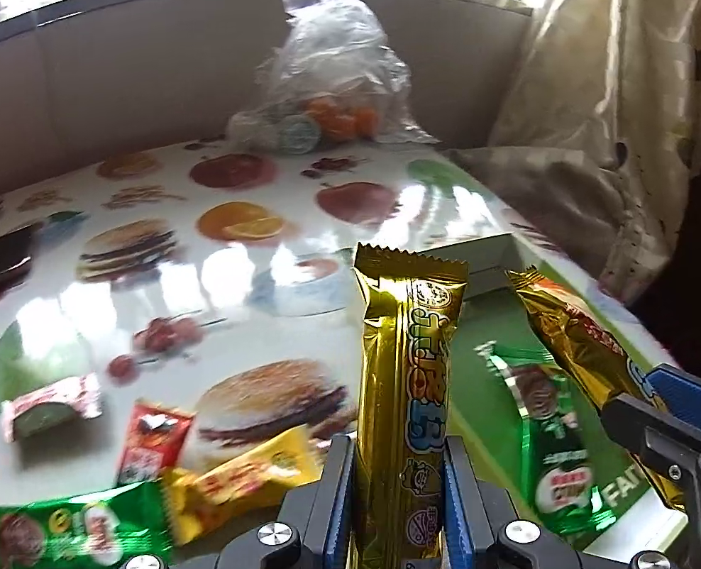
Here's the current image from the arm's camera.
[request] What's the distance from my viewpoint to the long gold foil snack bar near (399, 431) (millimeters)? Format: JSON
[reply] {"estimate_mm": 100}
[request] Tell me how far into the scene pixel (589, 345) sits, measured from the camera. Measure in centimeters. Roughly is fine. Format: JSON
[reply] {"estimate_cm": 14}
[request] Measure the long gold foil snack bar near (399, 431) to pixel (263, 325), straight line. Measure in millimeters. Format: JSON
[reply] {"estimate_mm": 198}
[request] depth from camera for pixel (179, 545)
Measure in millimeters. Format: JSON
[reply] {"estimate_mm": 169}
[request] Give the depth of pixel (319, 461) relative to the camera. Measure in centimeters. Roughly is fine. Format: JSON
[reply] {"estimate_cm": 20}
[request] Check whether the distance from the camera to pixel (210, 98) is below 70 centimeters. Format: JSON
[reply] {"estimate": true}
